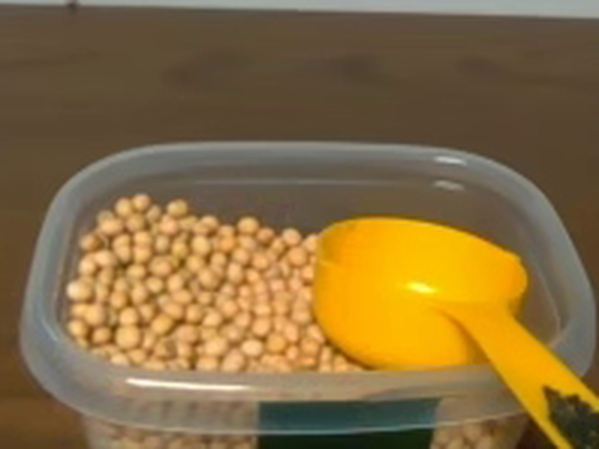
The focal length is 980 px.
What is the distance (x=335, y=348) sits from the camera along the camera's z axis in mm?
291

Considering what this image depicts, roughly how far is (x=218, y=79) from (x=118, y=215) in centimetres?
22.7

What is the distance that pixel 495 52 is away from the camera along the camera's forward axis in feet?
1.878

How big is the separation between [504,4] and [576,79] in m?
0.090

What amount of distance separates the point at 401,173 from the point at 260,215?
0.164 ft

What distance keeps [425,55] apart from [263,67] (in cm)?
9.8

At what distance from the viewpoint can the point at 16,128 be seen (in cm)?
47.7

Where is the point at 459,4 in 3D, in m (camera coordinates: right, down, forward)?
(0.103, -0.141, 0.612)

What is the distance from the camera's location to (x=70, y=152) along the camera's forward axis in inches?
18.17

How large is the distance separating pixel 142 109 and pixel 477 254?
0.244m

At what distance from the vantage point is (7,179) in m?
0.440

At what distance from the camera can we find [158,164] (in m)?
0.325

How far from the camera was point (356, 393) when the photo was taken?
24.6 cm

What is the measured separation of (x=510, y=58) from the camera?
0.570 meters

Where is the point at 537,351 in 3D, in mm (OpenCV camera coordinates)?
(61, 32, 248)

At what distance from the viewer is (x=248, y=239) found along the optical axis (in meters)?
0.328

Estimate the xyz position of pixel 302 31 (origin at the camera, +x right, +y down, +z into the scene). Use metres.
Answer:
(0.003, -0.115, 0.580)
